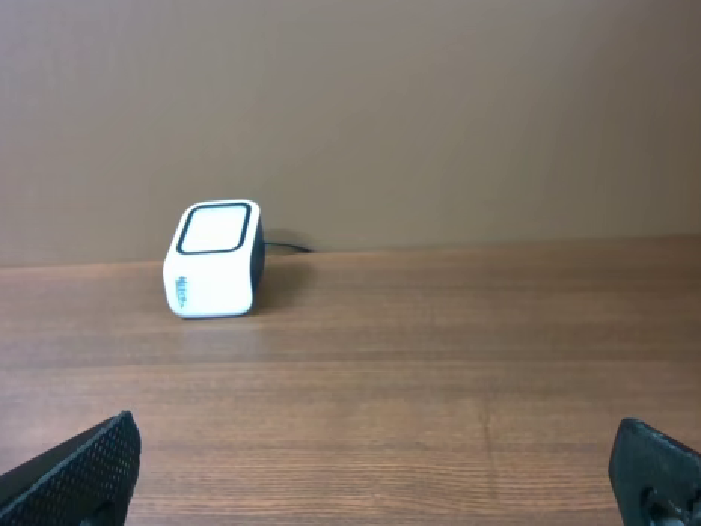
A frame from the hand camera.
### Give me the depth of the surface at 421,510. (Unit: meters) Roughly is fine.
About 0.29m.

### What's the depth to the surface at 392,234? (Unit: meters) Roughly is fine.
Roughly 0.64m.

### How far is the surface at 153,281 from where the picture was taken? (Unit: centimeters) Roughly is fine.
Estimated at 61cm.

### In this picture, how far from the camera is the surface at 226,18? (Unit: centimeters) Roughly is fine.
Roughly 54cm from the viewpoint.

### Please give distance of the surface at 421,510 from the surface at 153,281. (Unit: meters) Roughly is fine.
Best guess: 0.45m.

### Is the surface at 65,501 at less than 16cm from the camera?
yes

